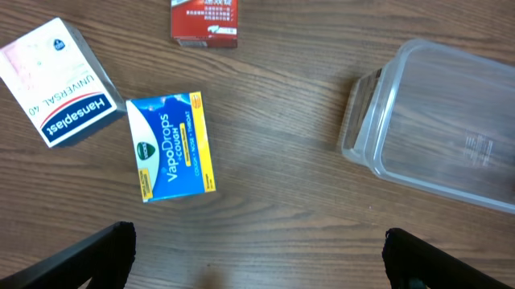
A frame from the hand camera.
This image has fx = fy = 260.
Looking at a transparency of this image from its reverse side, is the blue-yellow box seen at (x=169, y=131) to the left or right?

right

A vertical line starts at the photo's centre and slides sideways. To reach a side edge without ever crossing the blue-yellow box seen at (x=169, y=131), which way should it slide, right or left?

right

